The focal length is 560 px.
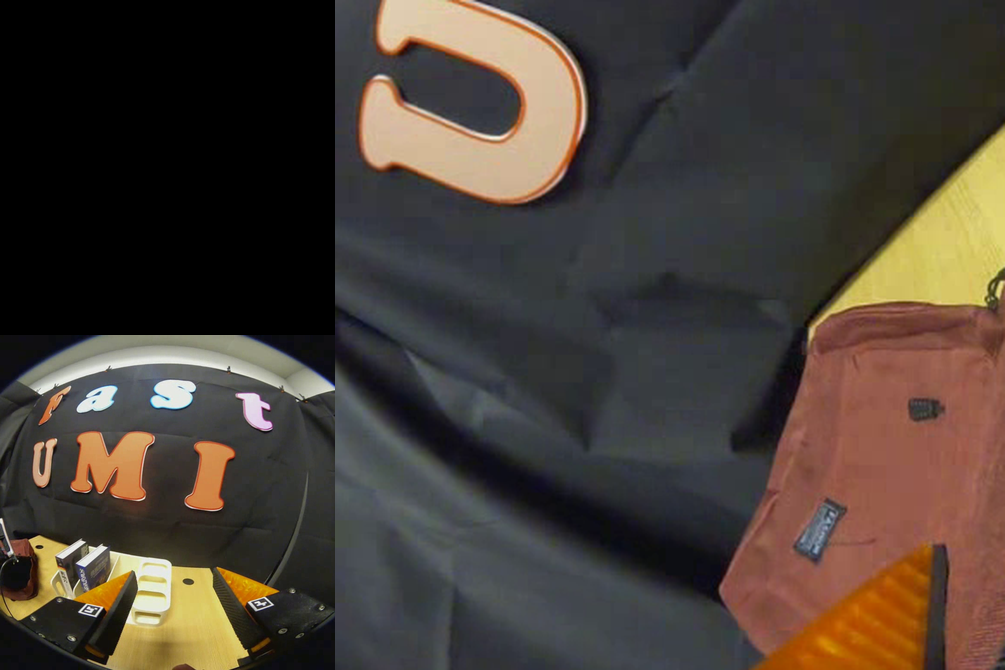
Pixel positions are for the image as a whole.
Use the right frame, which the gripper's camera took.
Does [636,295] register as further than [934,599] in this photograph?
Yes

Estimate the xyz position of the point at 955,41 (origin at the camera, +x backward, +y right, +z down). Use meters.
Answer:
(-0.386, 0.225, -0.307)

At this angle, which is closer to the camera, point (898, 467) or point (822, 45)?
point (898, 467)

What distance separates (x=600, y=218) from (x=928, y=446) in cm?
47.4

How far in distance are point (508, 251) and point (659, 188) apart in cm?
24.5

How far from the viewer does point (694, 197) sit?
589 mm

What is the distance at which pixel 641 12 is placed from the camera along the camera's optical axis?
0.43 m

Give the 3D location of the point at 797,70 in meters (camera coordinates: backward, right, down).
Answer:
(-0.448, 0.093, -0.275)

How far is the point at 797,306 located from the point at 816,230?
6.10 inches

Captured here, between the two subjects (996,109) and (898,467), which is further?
(996,109)

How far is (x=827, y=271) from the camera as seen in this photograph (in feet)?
2.16

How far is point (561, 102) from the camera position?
1.718ft

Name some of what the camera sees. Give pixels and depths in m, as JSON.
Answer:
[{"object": "schoolbag", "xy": [942, 451], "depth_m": 0.279}]

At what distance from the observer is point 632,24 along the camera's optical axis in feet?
1.44

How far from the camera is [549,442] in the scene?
794 millimetres

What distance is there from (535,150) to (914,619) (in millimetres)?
600

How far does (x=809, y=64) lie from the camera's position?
0.44 meters

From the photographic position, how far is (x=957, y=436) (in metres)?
0.27
